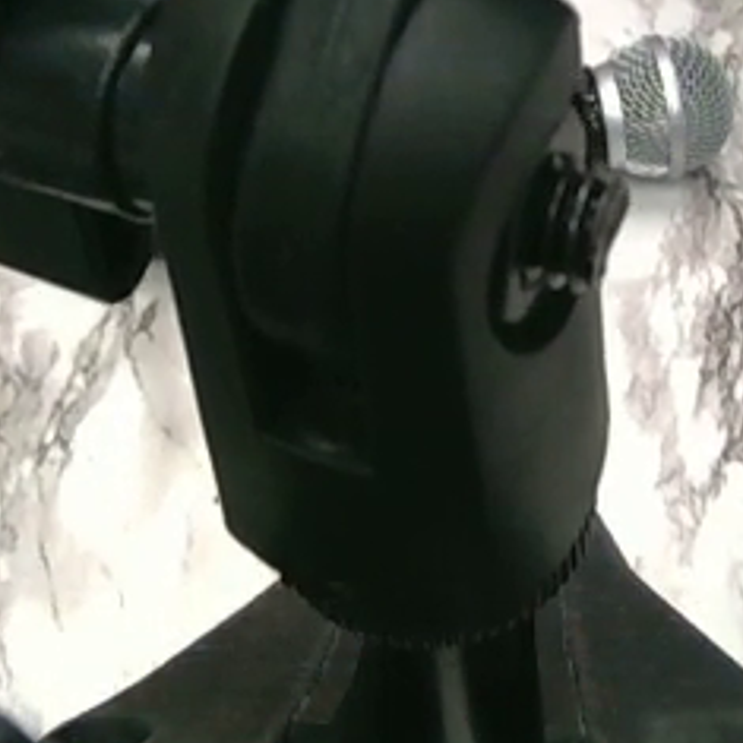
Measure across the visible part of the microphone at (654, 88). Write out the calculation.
Real span: about 4.9 cm
Endpoints: (654, 36), (654, 178)
Span in the image = 178 - 36 = 142 px
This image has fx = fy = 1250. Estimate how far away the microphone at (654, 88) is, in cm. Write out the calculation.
Depth = focal length * real span / span in the image = 1250 * 4.9 / 142 = 43.1 cm
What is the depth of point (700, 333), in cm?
42.2
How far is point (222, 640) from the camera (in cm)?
9.3
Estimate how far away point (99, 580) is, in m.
0.38
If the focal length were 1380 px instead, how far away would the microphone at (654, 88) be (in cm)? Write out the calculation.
Depth = focal length * real span / span in the image = 1380 * 4.9 / 142 = 47.6 cm
